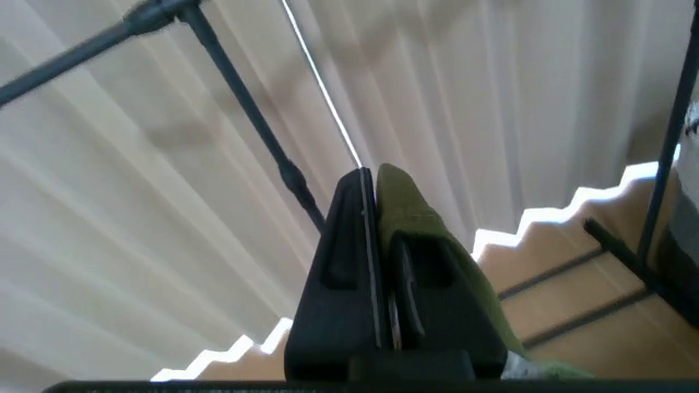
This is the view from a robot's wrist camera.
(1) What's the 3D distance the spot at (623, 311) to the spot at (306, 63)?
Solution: about 110.6 centimetres
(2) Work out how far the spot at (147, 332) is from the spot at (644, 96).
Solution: about 155.2 centimetres
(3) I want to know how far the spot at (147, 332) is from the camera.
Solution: about 110.8 centimetres
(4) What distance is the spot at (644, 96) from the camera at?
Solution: about 89.0 centimetres
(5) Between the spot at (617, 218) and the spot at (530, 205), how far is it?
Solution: about 35.6 centimetres
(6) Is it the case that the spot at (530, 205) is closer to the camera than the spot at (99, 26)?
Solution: no
